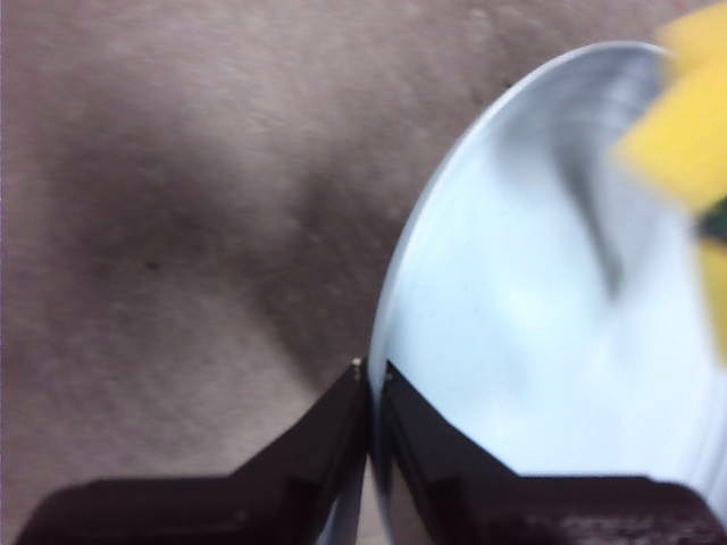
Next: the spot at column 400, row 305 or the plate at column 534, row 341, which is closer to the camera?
The spot at column 400, row 305
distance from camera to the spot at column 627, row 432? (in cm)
About 18.7 cm
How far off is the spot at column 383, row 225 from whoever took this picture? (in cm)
About 26.5 cm
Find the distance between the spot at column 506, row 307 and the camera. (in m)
About 0.167 m
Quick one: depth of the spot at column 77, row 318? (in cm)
About 21.8 cm
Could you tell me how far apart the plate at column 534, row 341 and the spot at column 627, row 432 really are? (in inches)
About 2.1 in
